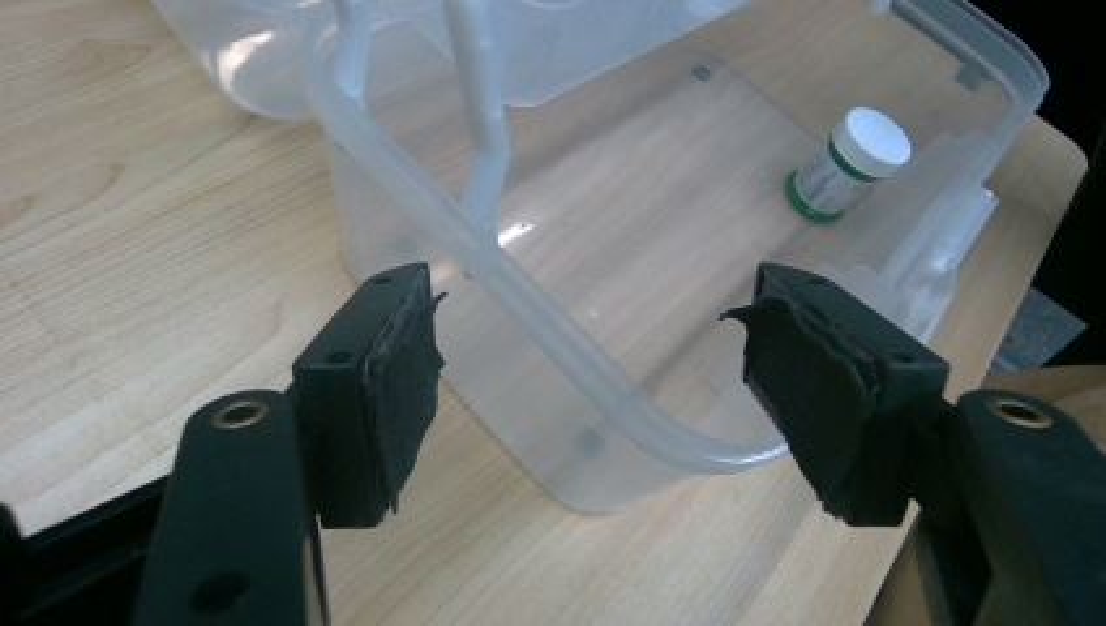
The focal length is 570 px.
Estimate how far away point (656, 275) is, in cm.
29.0
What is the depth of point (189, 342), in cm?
21.7
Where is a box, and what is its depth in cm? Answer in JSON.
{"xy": [575, 183], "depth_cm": 30.6}
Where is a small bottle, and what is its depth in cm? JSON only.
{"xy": [864, 152], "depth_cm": 29.7}
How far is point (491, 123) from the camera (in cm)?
14.1
